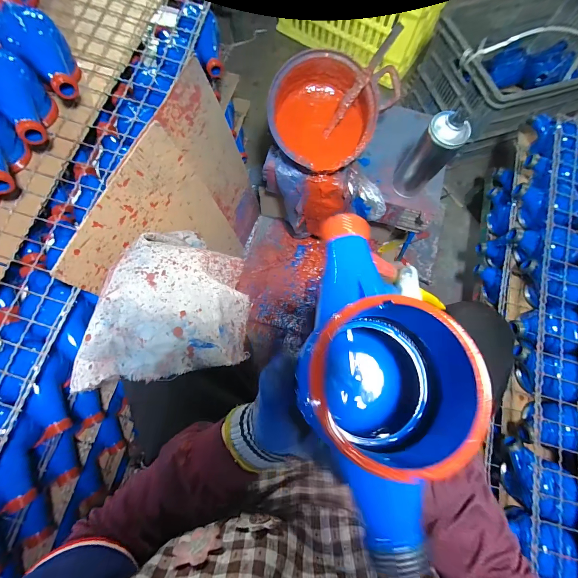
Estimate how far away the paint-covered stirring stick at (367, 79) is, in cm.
51.4
